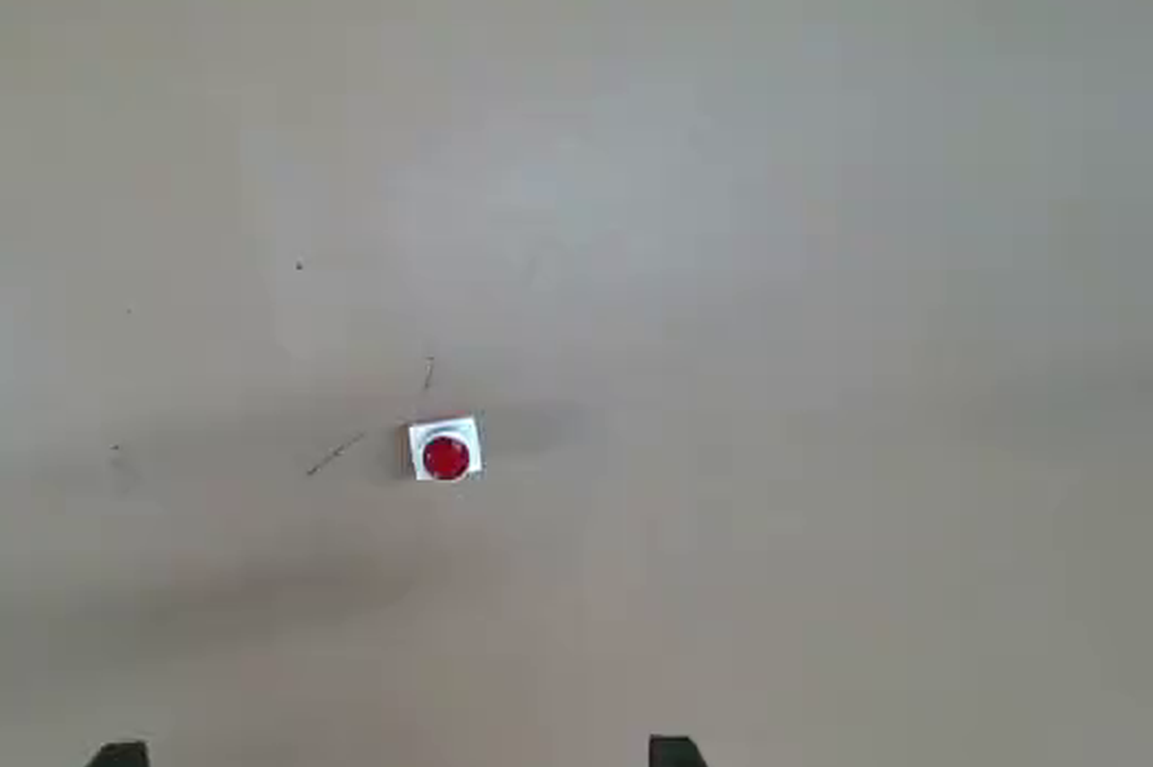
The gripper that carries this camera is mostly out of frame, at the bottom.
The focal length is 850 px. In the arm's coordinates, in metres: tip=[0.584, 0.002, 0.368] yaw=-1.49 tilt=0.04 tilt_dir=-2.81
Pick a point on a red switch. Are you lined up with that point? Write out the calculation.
Red switch: pixel (446, 454)
Going straight down, the gripper lands at: (434, 472)
Error right in the image ~ 0.006 m
Error up in the image ~ 0.008 m
Image right, in the arm's axes = (cos(yaw), sin(yaw)) = (cos(-1.49), sin(-1.49)) = (0.081, -0.997)
Image up, in the arm's axes = (-sin(yaw), cos(yaw)) = (0.997, 0.081)
Move = error right * image right + error up * image up = 0.006 * (0.081, -0.997) + 0.008 * (0.997, 0.081) = (0.008, -0.005) m
New position = tip + move = (0.584, 0.002) + (0.008, -0.005) = (0.592, -0.003) m
Length of the move = sqrt(0.008**2 + (-0.005)**2) = 0.009 m
Lined up (within 0.02 m)? 0.009 < 0.02, so yes
